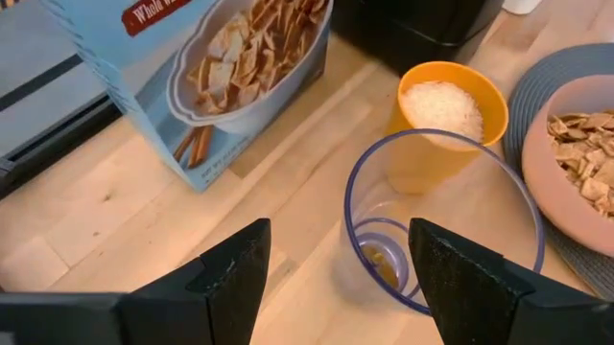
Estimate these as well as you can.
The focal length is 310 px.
Left or right: which way does the cereal box located at (203, 63) travel to reach the bowl located at (582, 96) in this shot?
Right
In which vertical direction within the image would the gripper move toward the cereal box located at (203, 63)?
Up
